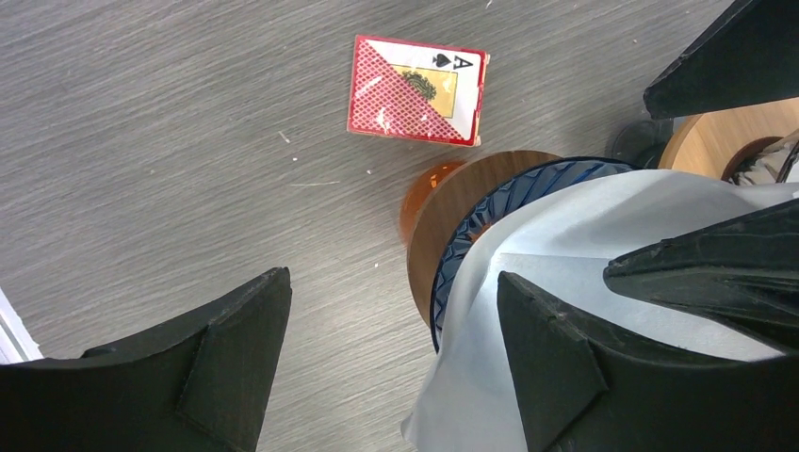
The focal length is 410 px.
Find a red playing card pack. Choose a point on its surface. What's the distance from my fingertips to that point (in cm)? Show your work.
Where the fingertips would meet: at (392, 277), depth: about 14.9 cm
Red playing card pack: at (417, 80), depth: about 28.1 cm
Forward = object depth - fingertip depth = 28.1 - 14.9 = 13.2 cm
Right of the fingertips: about 1.5 cm
Down from the fingertips: about -12.0 cm
Total distance = sqrt(forward^2 + right^2 + down^2) = sqrt(13.2^2 + 1.5^2 + (-12.0)^2) = 17.9 cm
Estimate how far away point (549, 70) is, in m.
0.306
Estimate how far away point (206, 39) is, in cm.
28.6
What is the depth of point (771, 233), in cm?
7.7
